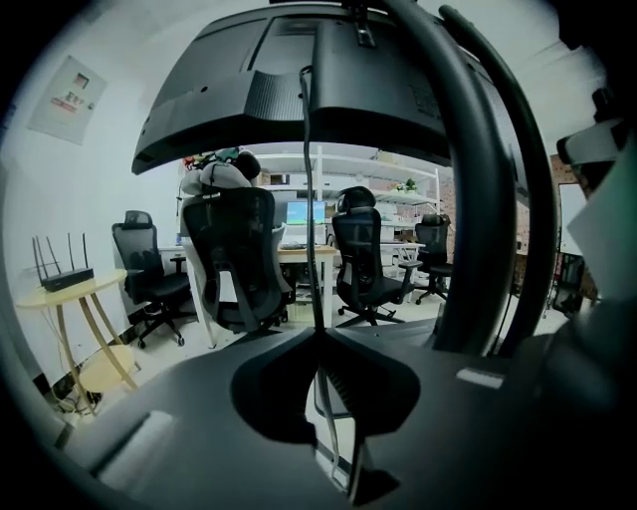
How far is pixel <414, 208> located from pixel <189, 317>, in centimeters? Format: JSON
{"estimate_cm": 319.2}
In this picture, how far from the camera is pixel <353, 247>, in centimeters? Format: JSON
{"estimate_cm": 91.6}
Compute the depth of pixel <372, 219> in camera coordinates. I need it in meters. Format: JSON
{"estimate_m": 0.757}
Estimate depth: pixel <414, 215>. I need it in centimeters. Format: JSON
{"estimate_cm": 187.0}
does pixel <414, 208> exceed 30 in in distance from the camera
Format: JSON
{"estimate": true}
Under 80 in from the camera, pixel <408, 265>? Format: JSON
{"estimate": true}
